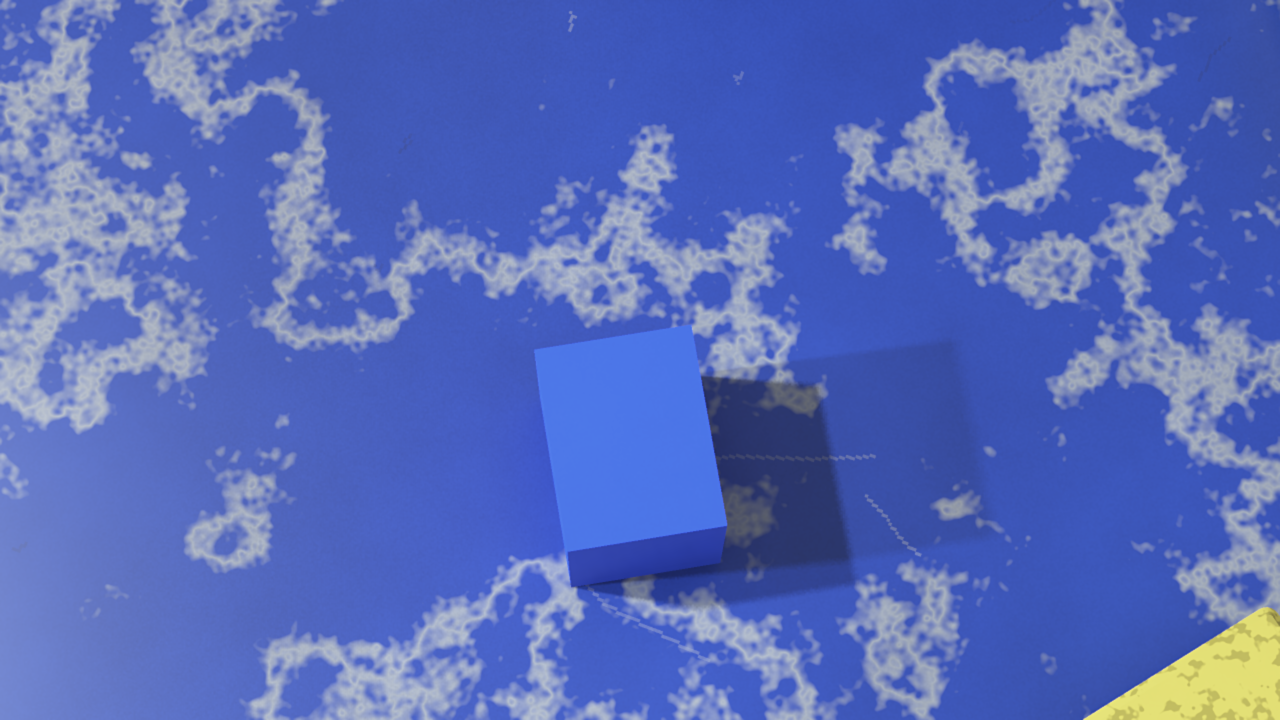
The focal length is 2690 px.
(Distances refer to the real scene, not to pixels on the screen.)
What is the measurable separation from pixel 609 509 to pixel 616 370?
1.23 inches

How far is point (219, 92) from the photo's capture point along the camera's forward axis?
653mm

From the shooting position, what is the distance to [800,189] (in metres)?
0.647

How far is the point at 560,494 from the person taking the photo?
0.583m

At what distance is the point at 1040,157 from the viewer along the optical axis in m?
0.650

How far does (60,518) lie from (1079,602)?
237 millimetres

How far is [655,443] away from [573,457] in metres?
0.018

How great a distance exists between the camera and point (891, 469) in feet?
2.065

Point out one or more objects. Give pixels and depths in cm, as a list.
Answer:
- block [631,455]: 58.5 cm

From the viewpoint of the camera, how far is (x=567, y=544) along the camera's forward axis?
58.0cm

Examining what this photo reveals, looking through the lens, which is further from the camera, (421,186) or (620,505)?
(421,186)

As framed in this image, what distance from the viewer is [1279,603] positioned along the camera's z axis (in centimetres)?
62.2

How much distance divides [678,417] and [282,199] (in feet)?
0.401

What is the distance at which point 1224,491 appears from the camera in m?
0.629

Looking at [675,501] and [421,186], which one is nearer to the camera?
[675,501]

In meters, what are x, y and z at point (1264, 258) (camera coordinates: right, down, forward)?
(0.150, -0.024, 0.643)

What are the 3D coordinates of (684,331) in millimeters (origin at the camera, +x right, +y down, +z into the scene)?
(10, -6, 592)
